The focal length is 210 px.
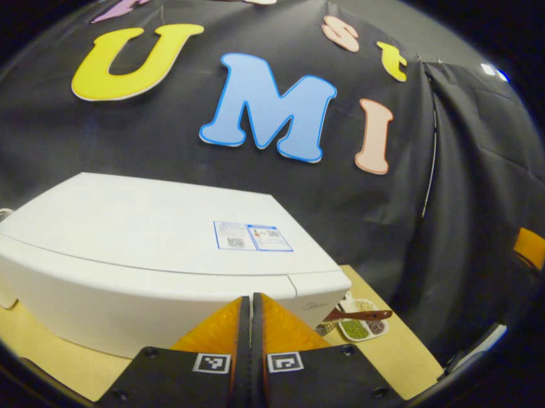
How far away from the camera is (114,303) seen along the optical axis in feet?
0.354

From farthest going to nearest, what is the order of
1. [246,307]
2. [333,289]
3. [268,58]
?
1. [268,58]
2. [333,289]
3. [246,307]

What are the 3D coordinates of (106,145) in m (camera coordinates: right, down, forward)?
(-0.393, -0.170, 0.349)

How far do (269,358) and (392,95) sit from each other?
93.2cm

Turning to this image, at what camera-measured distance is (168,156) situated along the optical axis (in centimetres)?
43.7

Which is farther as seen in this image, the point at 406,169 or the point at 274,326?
the point at 406,169

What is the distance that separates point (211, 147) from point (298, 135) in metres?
0.243

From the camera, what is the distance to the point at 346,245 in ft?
2.348

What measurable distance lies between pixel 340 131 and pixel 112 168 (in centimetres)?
65.2

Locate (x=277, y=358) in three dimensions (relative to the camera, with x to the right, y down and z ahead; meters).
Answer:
(0.005, 0.071, 0.060)

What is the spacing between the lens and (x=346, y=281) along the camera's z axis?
192 mm

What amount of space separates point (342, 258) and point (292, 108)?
0.622 metres

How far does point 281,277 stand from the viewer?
0.175 meters

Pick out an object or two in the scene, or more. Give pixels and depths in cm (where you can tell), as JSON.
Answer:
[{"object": "brown spoon", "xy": [361, 314], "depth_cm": 28.1}, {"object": "wooden table", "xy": [49, 358]}, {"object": "white microwave oven", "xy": [139, 243], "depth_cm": 15.5}]

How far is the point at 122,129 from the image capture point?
35.9 centimetres

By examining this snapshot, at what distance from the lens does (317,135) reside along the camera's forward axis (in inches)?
22.06

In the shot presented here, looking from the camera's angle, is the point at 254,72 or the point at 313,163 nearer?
the point at 254,72

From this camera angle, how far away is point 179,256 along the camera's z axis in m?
0.161
